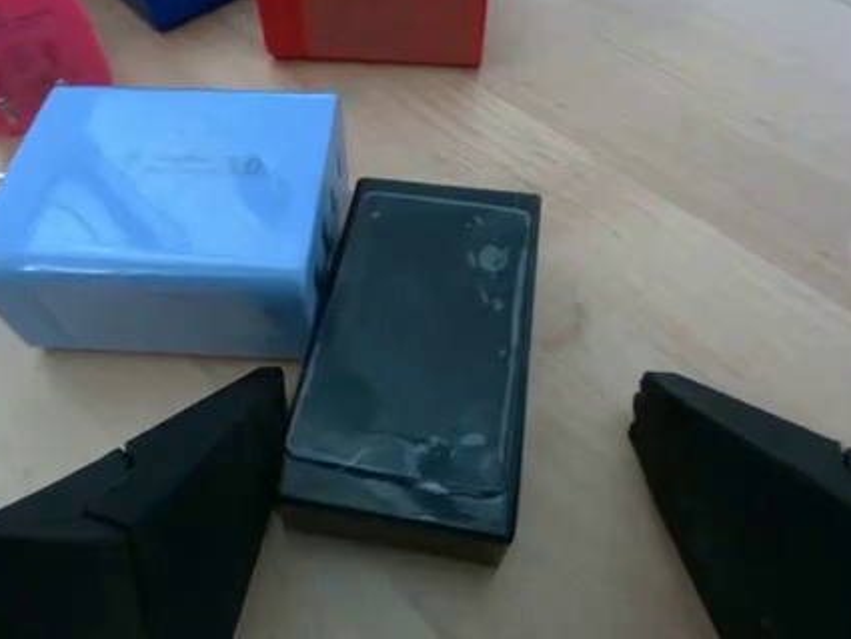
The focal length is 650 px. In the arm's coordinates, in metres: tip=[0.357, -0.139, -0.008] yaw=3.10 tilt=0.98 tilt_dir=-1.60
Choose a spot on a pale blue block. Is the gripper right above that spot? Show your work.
Pale blue block: pixel (155, 239)
Spot straight below the gripper: (459, 388)
Offset right in the picture ~ -0.044 m
Offset up in the picture ~ 0.009 m
Picture right, in the arm's axes = (cos(yaw), sin(yaw)) = (cos(3.10), sin(3.10)) = (-0.999, 0.042)
Picture up, in the arm's axes = (-sin(yaw), cos(yaw)) = (-0.042, -0.999)
Move = offset right * picture right + offset up * picture up = -0.044 * (-0.999, 0.042) + 0.009 * (-0.042, -0.999) = (0.044, -0.011) m
New position = tip + move = (0.357, -0.139) + (0.044, -0.011) = (0.401, -0.150) m
Length of the move = sqrt(0.044**2 + (-0.011)**2) = 0.045 m
Lined up (within 0.02 m)? 0.045 >= 0.02, so no
